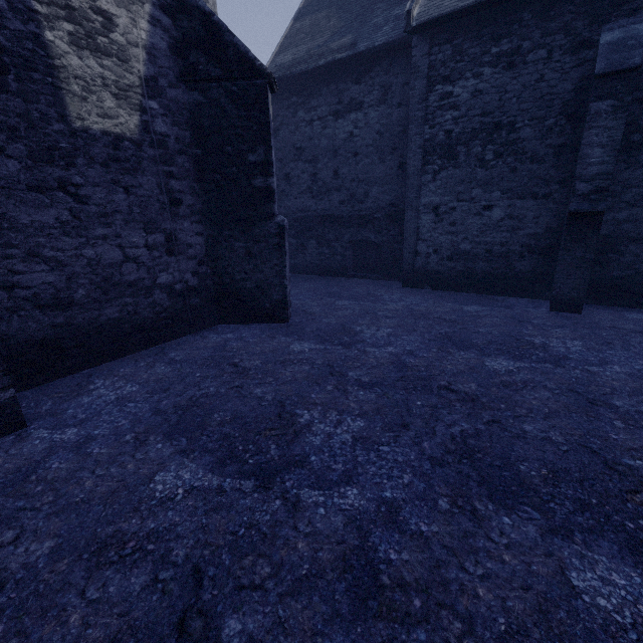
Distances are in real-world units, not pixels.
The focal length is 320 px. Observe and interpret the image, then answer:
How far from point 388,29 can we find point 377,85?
4.37ft

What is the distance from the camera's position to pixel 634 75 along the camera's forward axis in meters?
6.05

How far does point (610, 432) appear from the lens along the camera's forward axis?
3.44 m

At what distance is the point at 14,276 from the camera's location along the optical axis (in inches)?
176

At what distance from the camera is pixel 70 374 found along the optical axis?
17.0ft

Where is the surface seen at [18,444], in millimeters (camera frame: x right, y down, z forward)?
(-3357, 1364, 3562)

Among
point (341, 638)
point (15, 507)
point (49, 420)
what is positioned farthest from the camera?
point (49, 420)

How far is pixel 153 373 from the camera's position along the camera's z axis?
5156 mm

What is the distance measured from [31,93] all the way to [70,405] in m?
4.23

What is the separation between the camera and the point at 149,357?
19.0 feet

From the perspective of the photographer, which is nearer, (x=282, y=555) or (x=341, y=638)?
(x=341, y=638)

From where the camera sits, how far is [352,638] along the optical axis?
183cm

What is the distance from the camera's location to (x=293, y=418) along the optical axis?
3.86 metres

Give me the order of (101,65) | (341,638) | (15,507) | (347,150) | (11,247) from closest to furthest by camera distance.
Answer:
(341,638), (15,507), (11,247), (101,65), (347,150)

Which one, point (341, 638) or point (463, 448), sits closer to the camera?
point (341, 638)

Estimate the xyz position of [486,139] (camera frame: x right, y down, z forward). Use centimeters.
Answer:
(430, -475, 837)

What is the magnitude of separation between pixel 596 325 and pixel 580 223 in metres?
2.19

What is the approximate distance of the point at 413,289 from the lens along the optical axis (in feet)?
33.8

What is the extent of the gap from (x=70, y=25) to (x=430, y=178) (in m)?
8.28

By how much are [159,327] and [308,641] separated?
18.7 ft

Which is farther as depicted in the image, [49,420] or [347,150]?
[347,150]

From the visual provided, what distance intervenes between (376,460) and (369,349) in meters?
2.82

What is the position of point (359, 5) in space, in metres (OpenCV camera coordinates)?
(1.26, -10.60, 10.78)
